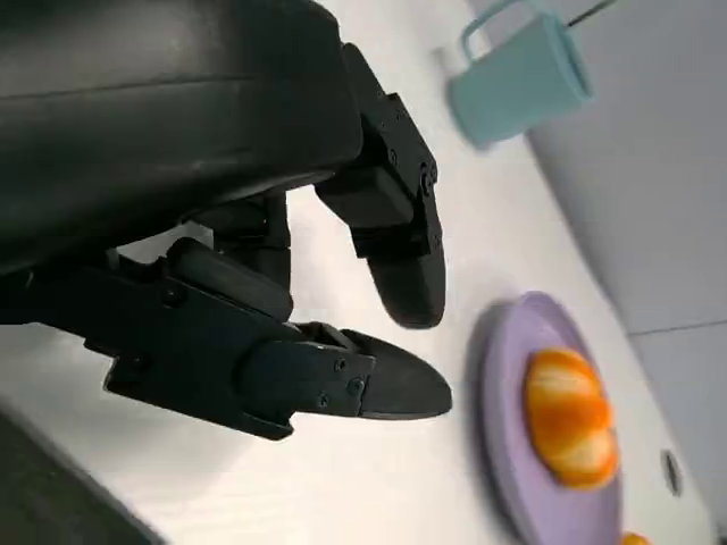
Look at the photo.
How far back from the lens is the mug @ [517, 74], in cm? Roughly is fine.
=> 33
Estimate depth: the point at [550, 523]. I need it in cm. Roughly is fine.
=> 30
Along the viewing direction, how far away is the point at [90, 479], in cm? Roughly is fine.
=> 13
Which is further into the scene, the point at [594, 235] or the point at [446, 318]?
=> point at [594, 235]
Let me know whether the point at [637, 411] is farther from the camera than 73 centimeters.
=> Nope.
Quick one: depth of the point at [701, 296], in cm? Roughly is fine.
=> 53
Estimate the distance from the camera to the point at [600, 342]. I need it in cm. Roughly is fine.
=> 51
If you measured straight from the point at [637, 411] to the point at [90, 479] with a ruler, what would you get, in cm? Roughly is fine.
=> 59
